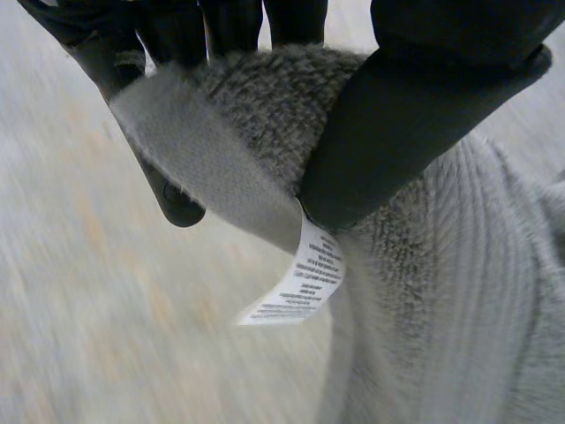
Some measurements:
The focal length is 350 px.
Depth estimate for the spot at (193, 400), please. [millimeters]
478 mm.
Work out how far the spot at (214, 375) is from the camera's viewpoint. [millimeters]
490 mm.
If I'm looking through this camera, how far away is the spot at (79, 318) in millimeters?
488 mm.
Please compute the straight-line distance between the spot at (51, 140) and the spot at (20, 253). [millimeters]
183 mm.
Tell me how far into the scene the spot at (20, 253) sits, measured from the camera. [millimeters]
502 mm.
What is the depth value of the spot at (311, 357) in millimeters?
515 mm.
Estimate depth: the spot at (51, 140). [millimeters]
553 mm.
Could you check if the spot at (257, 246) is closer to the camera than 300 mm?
Nope.
